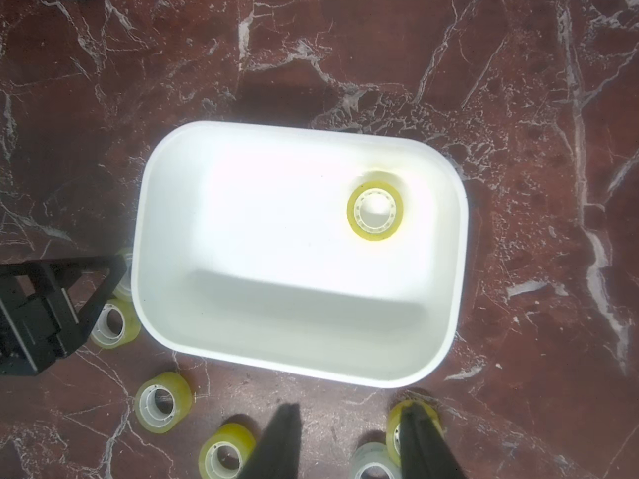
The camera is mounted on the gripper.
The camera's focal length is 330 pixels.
Along the direction of approach, how far does the white storage tub seen at [262, 285] lie ahead of the tips (mm)?
Approximately 192 millimetres.
Estimate how much forward motion is left before the fingertips draw even with the yellow roll seen at [232, 436]. (in mm)
127 millimetres along the approach axis.
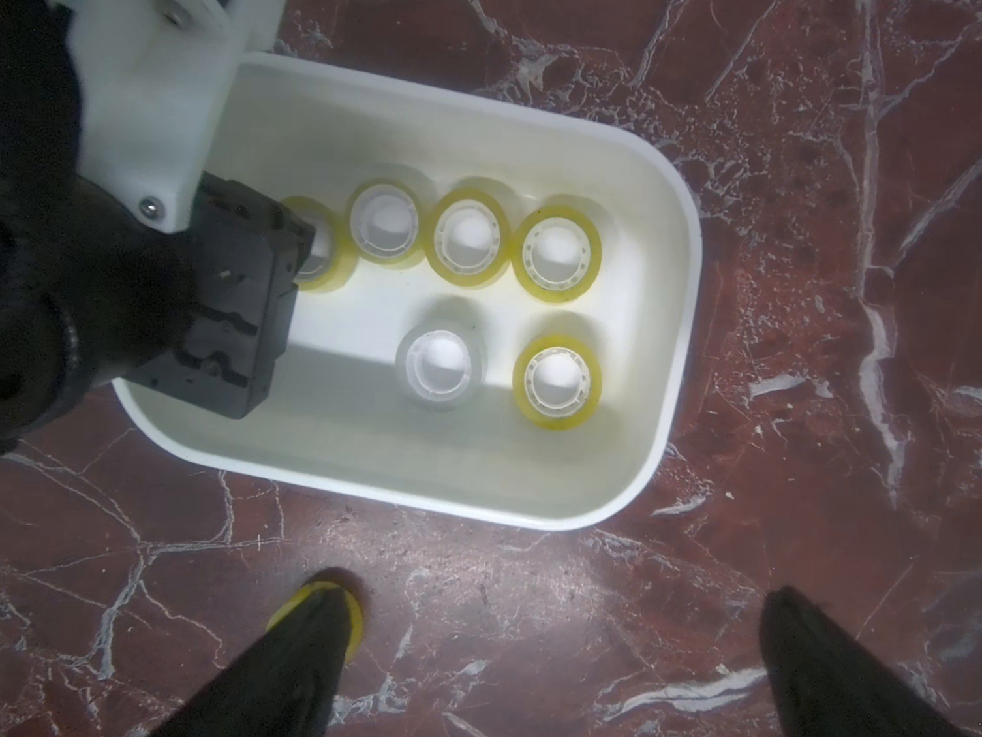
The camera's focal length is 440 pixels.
Along the direction of approach, how far does the white storage tub seen at [338, 435] lie ahead of the tips (mm)?
Approximately 128 millimetres.
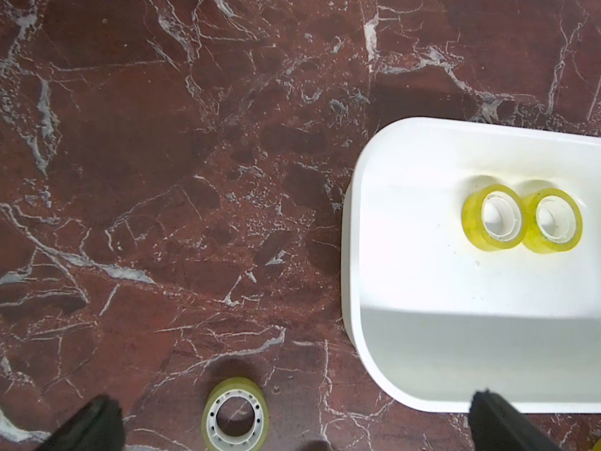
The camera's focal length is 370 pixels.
Along the direction of approach, how far does the yellow roll seen at [552, 210] lie ahead of the tips (mm)?
Approximately 198 millimetres.
